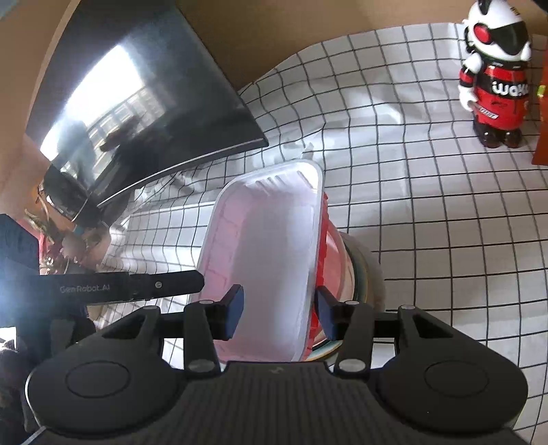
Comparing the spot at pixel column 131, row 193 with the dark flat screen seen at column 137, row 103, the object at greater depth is the spot at pixel column 131, row 193.
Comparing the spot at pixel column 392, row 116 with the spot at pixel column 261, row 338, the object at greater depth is the spot at pixel column 392, row 116.
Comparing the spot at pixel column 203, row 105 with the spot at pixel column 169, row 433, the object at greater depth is the spot at pixel column 203, row 105.
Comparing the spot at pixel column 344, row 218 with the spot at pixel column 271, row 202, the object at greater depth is the spot at pixel column 344, row 218.
